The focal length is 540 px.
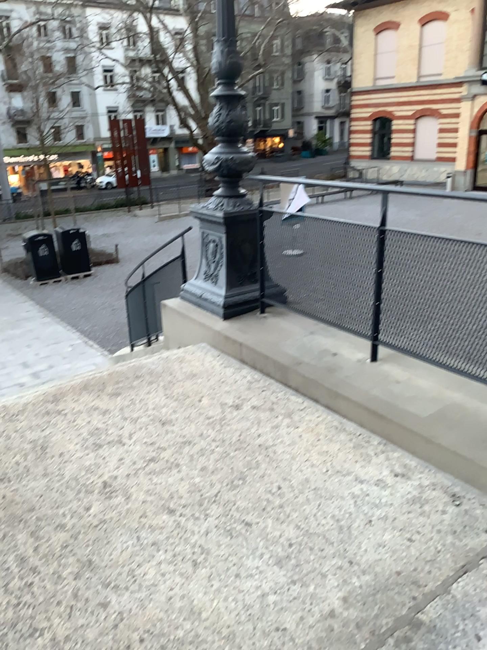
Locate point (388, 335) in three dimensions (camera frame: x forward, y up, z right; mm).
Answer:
(3107, -100, 841)

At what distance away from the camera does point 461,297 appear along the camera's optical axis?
2625 millimetres

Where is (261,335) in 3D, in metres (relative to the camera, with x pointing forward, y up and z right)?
(3.63, -0.12, 0.13)

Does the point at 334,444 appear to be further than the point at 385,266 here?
No

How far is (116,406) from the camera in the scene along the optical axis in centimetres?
312

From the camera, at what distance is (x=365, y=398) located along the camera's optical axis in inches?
110

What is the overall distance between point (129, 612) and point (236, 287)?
2.64m

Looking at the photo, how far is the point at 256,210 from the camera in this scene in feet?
13.1

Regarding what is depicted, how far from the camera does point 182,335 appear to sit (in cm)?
428

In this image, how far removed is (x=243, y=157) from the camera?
3889 mm

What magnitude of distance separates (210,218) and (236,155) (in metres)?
0.50

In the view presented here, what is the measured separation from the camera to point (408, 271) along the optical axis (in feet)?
9.44

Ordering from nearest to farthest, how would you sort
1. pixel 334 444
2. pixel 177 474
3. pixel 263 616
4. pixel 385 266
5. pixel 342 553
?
pixel 263 616 < pixel 342 553 < pixel 177 474 < pixel 334 444 < pixel 385 266

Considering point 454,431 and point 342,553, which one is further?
point 454,431

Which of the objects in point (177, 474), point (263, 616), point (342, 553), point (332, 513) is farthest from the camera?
point (177, 474)

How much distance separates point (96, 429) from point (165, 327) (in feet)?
5.55

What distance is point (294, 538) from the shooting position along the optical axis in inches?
81.2

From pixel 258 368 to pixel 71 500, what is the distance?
1.50 m

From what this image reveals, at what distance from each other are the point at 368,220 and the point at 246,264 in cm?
129

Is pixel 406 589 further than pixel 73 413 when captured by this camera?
No

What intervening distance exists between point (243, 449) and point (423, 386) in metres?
1.02

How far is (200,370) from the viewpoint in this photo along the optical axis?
352 cm

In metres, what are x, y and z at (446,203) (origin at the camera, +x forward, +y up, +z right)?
(2.63, 0.56, 1.00)
